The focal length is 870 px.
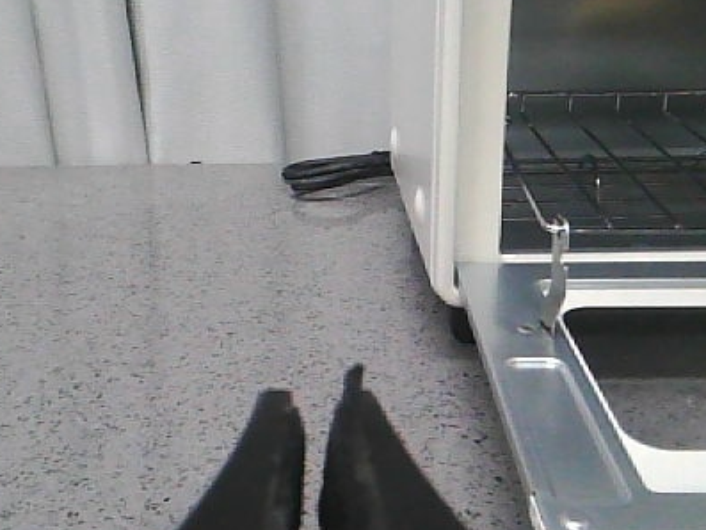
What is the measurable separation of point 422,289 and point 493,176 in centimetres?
11.4

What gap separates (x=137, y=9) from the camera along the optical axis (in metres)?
0.627

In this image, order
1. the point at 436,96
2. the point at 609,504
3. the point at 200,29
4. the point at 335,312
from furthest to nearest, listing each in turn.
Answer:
the point at 200,29
the point at 335,312
the point at 436,96
the point at 609,504

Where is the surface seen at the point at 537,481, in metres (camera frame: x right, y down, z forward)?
(0.048, 0.056, 0.236)

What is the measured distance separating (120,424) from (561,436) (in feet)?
0.536

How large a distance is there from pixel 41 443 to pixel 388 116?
1.430 ft

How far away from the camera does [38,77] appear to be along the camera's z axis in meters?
0.647

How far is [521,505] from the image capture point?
283mm

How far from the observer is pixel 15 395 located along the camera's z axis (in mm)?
348

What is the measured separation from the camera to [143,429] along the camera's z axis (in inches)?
12.80

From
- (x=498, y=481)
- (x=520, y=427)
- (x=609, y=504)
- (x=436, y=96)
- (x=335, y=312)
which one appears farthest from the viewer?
(x=335, y=312)

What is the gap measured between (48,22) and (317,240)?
0.955 ft

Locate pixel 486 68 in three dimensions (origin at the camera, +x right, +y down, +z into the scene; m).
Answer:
(0.049, -0.072, 0.320)

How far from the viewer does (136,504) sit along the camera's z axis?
0.285m

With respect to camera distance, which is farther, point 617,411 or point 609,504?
point 617,411

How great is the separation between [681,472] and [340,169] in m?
0.395

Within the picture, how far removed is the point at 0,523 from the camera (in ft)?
0.908

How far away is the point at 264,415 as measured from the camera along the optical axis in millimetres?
102

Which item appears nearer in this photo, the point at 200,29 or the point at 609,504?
the point at 609,504

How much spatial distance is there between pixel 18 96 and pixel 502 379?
49.7cm

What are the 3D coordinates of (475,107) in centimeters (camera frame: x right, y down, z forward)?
(4.6, -5.9, 32.5)

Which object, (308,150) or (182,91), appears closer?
(182,91)

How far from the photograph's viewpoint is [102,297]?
0.434 metres
